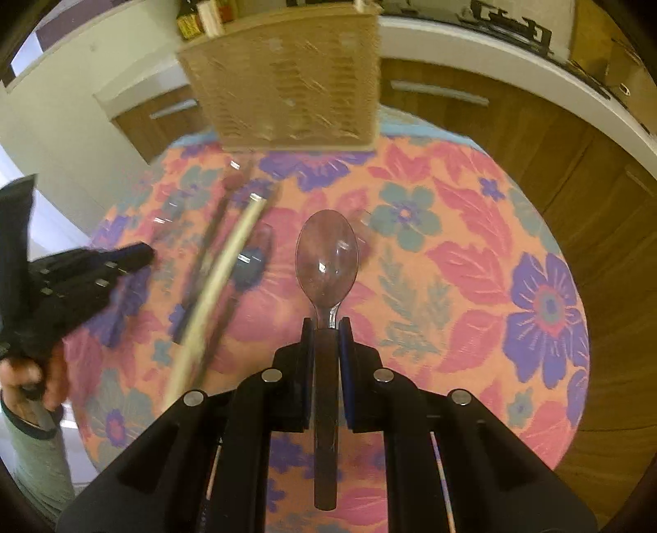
What's the distance from my viewpoint to the spot at (x=515, y=180)? Report lengths in mm. No need to be exact.
The spot at (x=515, y=180) appears at a camera distance of 365 mm.
I'd like to know the distance between the spot at (x=291, y=54) and the spot at (x=253, y=343). Report lengths in mm. No need to be exact.
The distance of the spot at (x=291, y=54) from the spot at (x=253, y=343) is about 226 mm.
between the spot at (x=451, y=272) and the spot at (x=392, y=95) which is further from camera
Comparing the spot at (x=392, y=95) and the spot at (x=451, y=272), the more distant object is the spot at (x=392, y=95).
Distance of the spot at (x=515, y=180) relative to the spot at (x=332, y=333)? Report lengths in mm. No need to be exact.
Straight-line distance, the spot at (x=332, y=333) to the spot at (x=515, y=180): 477 mm.
